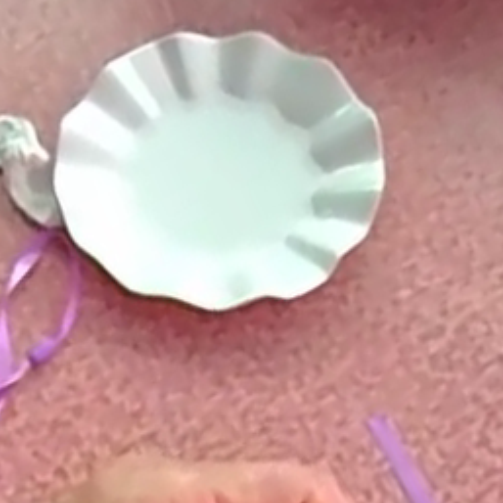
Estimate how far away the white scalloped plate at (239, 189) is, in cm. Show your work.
Endpoints: (52, 171), (385, 171)
Actual size ≈ 19.4 cm
Size in pixels = 385 - 52 = 333 px
Focal length ≈ 1280 px
Depth = focal length * actual size / size in pixels = 1280 * 19.4 / 333 = 74.6 cm
